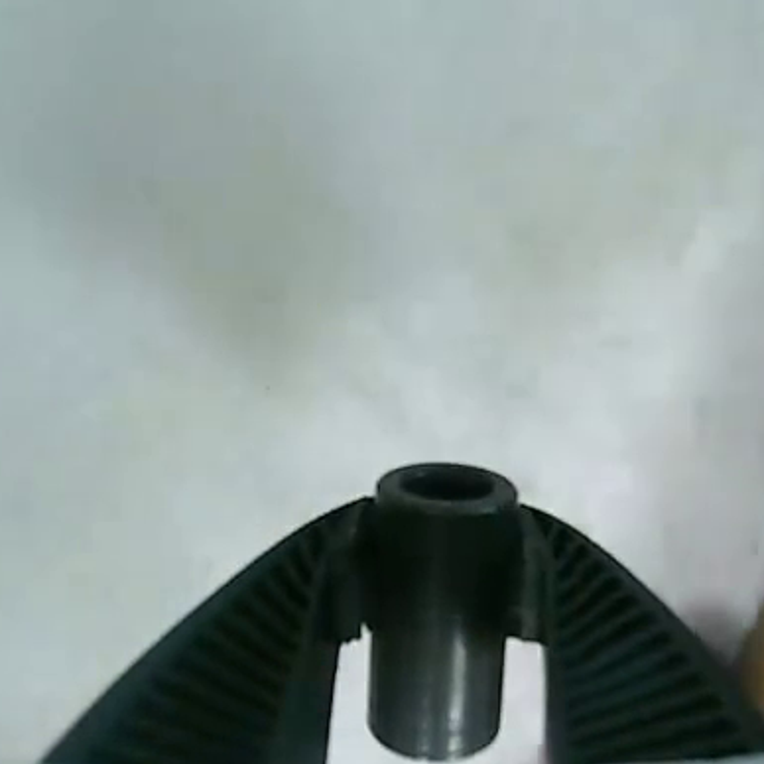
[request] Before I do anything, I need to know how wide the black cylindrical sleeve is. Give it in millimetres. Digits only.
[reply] 19
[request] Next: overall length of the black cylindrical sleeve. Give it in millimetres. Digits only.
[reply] 41
